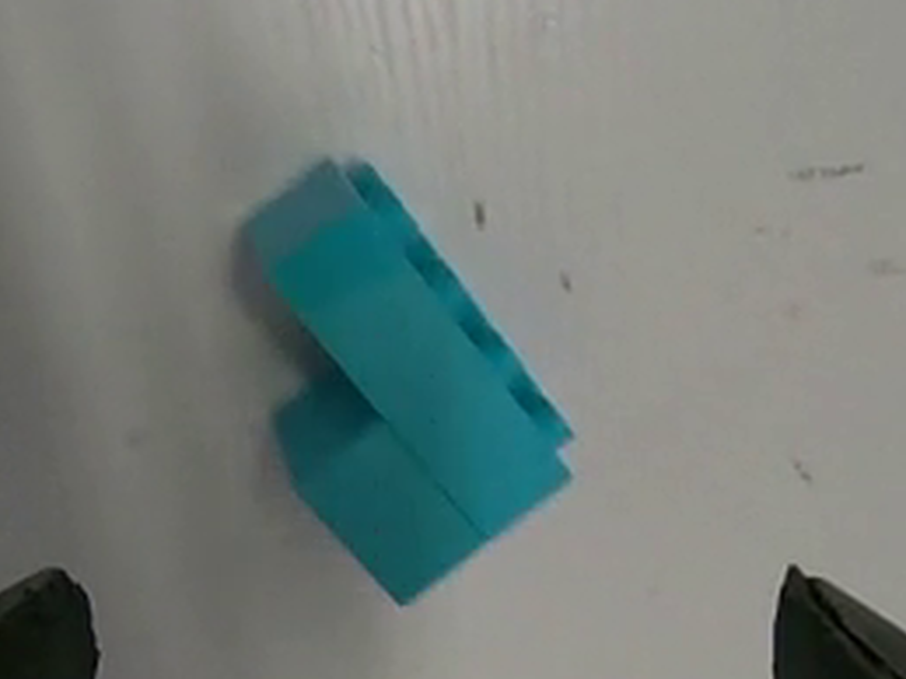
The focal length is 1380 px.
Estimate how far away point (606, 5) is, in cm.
24.0
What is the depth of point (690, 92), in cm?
25.1
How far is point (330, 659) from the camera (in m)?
0.281
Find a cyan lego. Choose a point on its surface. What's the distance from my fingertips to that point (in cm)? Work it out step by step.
Where the fingertips would meet: at (429, 597), depth ≈ 14.9 cm
Cyan lego: at (421, 442), depth ≈ 23.0 cm
Ahead = object depth - fingertip depth = 23.0 - 14.9 = 8.1 cm
Right of the fingertips ≈ -0.5 cm
Down from the fingertips ≈ -1.7 cm
Distance = √(ahead² + right² + down²) = √(8.1² + (-0.5)² + (-1.7)²) = 8.3 cm
